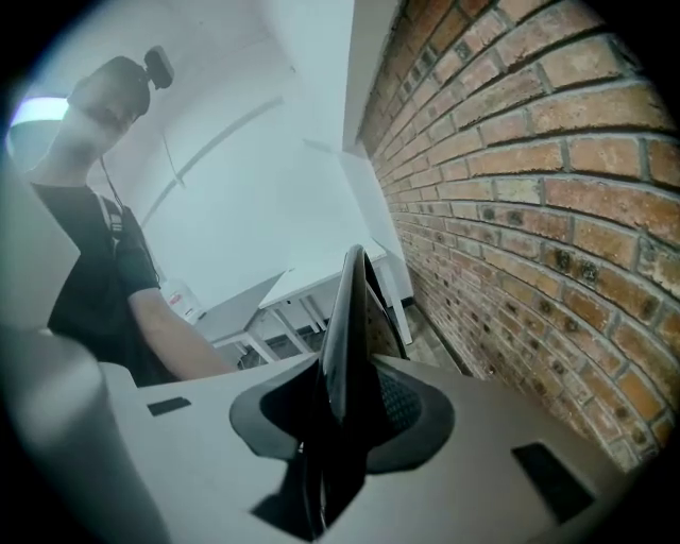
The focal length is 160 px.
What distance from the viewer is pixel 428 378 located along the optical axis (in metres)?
0.065

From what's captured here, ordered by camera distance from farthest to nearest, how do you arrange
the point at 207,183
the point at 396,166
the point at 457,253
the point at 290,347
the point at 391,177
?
the point at 290,347
the point at 207,183
the point at 391,177
the point at 396,166
the point at 457,253

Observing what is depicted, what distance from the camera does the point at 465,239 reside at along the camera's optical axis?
419mm

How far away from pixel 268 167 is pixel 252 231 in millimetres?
528

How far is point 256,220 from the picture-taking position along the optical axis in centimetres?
118.2

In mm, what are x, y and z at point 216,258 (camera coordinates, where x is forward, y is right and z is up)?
(1318, -1241, 156)

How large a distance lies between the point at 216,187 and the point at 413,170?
1510mm

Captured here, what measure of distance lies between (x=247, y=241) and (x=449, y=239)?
143.5 cm

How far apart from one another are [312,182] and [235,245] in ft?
2.881

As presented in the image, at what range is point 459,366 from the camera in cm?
73.2

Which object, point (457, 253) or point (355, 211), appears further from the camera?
point (355, 211)

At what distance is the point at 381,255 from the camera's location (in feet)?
2.558

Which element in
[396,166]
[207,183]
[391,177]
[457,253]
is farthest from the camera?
[207,183]

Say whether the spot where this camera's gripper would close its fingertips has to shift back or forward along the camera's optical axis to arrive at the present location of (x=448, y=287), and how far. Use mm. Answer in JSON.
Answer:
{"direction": "forward", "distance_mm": 540}

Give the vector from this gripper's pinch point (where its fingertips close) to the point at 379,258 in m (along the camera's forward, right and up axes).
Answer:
(0.687, 0.188, 0.134)

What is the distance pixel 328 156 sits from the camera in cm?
99.0

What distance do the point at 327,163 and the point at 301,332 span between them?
1588mm

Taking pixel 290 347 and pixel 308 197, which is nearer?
pixel 308 197

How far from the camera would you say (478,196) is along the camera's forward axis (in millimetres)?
298

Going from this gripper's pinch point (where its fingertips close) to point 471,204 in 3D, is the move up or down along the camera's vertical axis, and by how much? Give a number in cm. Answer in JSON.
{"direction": "up", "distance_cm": 23.7}

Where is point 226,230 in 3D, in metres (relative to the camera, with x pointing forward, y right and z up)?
(1.212, -1.036, 0.397)

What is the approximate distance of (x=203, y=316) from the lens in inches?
55.04

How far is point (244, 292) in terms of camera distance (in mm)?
1372

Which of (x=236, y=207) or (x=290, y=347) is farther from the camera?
(x=290, y=347)

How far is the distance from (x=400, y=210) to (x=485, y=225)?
60.8cm

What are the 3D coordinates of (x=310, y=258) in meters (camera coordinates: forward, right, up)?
(1.296, -0.272, 0.131)

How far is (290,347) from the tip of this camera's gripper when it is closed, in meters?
1.714
